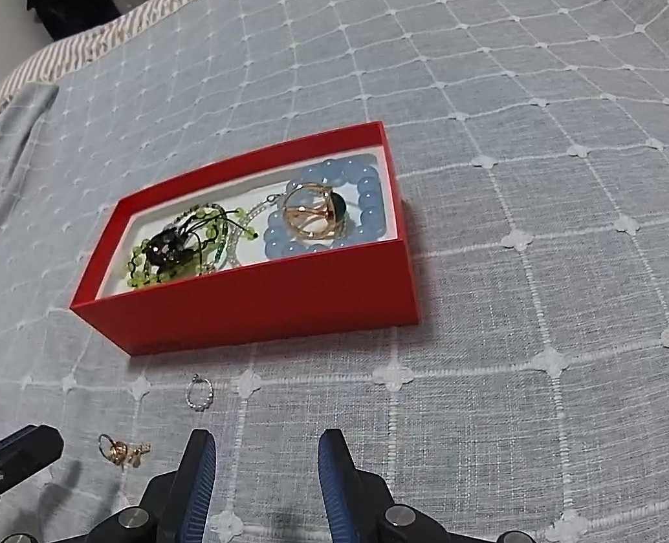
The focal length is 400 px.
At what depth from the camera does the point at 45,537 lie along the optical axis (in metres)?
0.151

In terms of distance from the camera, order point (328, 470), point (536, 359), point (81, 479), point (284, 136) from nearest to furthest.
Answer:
1. point (328, 470)
2. point (536, 359)
3. point (81, 479)
4. point (284, 136)

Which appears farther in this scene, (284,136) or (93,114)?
(93,114)

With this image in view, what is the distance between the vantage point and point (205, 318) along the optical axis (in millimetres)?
187

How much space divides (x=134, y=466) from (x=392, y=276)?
6.45 inches

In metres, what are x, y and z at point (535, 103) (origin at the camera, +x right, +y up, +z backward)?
(0.165, 0.140, -0.272)

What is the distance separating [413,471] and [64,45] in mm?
1139

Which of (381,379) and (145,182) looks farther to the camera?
(145,182)

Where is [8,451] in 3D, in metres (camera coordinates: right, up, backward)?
(-0.145, -0.076, -0.119)

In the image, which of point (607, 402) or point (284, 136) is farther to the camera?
point (284, 136)

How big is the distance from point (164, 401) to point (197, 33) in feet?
2.242

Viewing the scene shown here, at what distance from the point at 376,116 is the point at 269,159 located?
0.459ft

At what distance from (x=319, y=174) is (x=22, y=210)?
65.3cm

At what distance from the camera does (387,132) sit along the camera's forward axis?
0.979 ft

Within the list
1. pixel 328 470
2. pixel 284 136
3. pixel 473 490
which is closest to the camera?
pixel 328 470

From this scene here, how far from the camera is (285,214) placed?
7.81 inches

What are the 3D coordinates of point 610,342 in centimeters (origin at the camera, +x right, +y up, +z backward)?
(12.6, -2.4, -14.5)

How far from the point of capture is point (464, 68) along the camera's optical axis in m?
0.344

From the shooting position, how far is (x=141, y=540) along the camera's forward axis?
0.058m

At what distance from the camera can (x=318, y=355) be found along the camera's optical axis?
18.7cm

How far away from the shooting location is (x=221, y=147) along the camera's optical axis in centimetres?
36.5

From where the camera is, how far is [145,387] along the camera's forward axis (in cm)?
20.5

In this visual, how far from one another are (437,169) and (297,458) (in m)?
0.194
